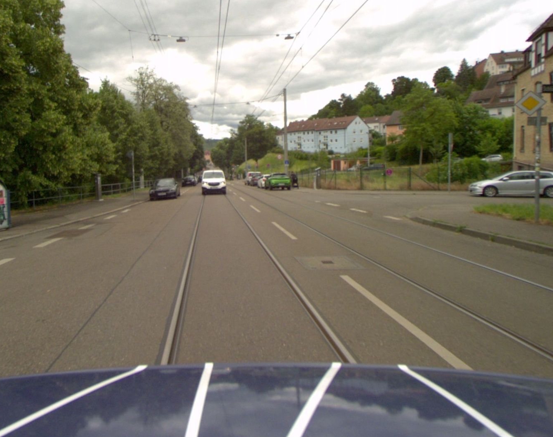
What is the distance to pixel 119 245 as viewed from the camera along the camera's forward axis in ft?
29.1

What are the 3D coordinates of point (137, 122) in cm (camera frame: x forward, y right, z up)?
(2739, -1100, 745)

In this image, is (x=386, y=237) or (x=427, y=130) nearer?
(x=386, y=237)

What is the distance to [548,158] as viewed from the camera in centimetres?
2866

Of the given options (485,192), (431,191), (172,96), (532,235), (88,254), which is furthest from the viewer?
(172,96)

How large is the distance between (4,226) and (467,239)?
42.4 feet

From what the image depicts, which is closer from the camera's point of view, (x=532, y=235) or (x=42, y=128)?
(x=532, y=235)

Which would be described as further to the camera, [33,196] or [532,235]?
[33,196]

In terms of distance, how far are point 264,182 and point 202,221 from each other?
25.2 m

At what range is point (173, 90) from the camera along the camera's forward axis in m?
50.6

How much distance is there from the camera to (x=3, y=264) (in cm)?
715

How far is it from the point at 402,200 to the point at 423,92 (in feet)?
171

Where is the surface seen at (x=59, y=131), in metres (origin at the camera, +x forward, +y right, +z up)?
(17.26, -11.20, 4.38)

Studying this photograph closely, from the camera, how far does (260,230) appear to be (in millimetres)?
11177

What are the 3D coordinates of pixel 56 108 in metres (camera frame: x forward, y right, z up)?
(18.41, -12.15, 5.97)

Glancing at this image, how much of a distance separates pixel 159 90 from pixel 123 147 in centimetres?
2250

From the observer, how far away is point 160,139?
42960mm

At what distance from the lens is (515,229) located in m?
10.3

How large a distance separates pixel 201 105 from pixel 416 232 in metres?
33.5

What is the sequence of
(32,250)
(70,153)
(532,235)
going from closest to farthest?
(32,250)
(532,235)
(70,153)

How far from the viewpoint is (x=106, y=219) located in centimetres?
1487

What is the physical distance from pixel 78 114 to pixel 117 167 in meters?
5.09

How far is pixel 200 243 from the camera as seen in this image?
8918mm
